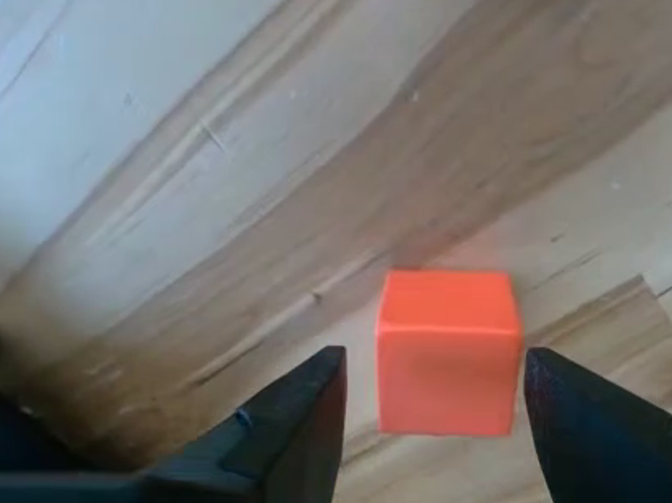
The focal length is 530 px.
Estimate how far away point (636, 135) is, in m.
0.123
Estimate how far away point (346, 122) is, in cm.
12.9
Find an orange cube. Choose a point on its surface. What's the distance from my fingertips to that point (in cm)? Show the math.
Where the fingertips would meet: at (446, 374), depth: about 11.0 cm
Orange cube: at (443, 351), depth: about 11.2 cm
Forward = object depth - fingertip depth = 11.2 - 11.0 = 0.2 cm
Right of the fingertips: about 0.0 cm
Down from the fingertips: about -0.4 cm
Distance = sqrt(forward^2 + right^2 + down^2) = sqrt(0.2^2 + 0.0^2 + (-0.4)^2) = 0.4 cm
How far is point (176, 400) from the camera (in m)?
0.176
